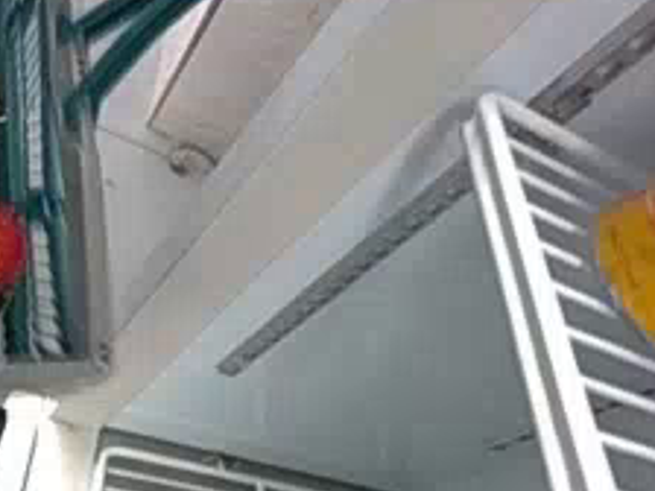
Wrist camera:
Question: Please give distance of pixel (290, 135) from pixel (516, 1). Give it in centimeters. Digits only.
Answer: 10.5

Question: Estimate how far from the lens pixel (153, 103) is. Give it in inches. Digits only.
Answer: 47.9

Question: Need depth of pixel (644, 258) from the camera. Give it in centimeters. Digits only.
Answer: 22.2

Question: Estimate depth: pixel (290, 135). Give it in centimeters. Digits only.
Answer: 29.4

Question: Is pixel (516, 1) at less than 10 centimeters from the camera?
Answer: Nope

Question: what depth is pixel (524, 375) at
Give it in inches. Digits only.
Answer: 7.7

